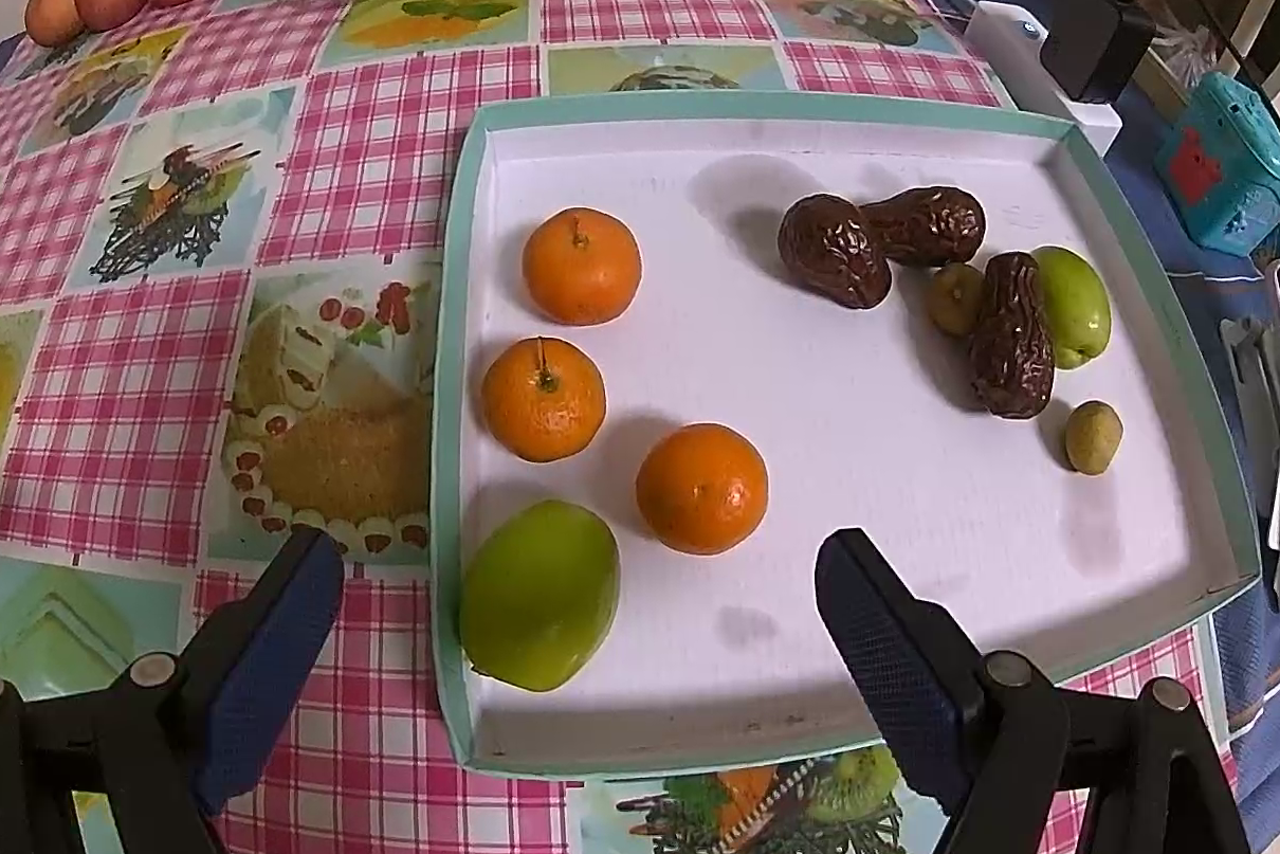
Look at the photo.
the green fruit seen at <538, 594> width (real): 0.04 m
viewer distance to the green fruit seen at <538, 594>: 0.14 m
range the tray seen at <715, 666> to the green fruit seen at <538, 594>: 0.06 m
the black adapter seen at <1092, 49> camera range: 0.22 m
